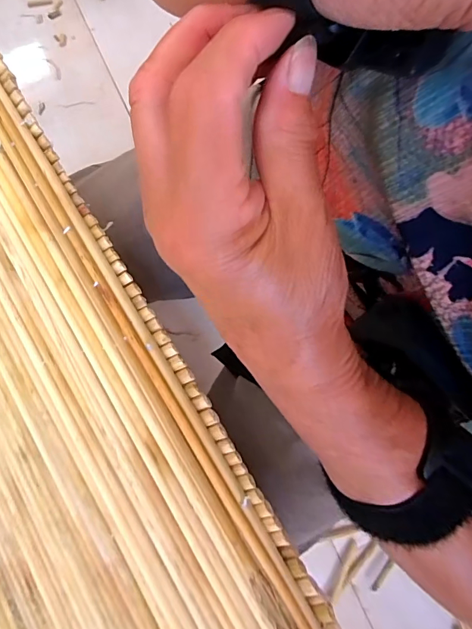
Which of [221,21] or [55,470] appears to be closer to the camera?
[221,21]

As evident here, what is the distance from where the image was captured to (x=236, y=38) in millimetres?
104

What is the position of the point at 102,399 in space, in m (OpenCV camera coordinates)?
(-0.092, 0.052, 0.275)

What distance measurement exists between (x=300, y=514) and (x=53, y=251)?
271 mm

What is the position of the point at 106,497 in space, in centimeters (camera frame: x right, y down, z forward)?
(-9.1, 11.7, 28.9)

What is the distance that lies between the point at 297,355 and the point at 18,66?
2.681 ft

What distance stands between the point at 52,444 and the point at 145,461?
2.99 inches

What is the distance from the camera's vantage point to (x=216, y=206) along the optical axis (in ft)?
0.372

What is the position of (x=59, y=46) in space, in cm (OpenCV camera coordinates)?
(-34.3, -52.6, 66.2)

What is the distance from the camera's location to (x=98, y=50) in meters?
0.683

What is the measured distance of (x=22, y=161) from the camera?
23.1cm

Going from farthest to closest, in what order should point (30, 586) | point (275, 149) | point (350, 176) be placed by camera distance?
point (30, 586) > point (350, 176) > point (275, 149)

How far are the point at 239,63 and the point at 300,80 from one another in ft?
0.079

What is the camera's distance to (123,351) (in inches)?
9.87

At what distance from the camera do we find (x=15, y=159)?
0.233 metres

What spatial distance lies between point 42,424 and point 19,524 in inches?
3.52

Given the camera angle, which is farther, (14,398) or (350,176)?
(14,398)

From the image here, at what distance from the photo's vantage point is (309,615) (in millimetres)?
267

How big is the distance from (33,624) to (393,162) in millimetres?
403

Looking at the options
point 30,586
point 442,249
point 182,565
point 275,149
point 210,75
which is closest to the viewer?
point 210,75

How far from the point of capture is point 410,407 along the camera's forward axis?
0.195 metres

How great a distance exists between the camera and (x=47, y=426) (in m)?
0.292

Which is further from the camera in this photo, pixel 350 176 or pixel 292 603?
pixel 292 603
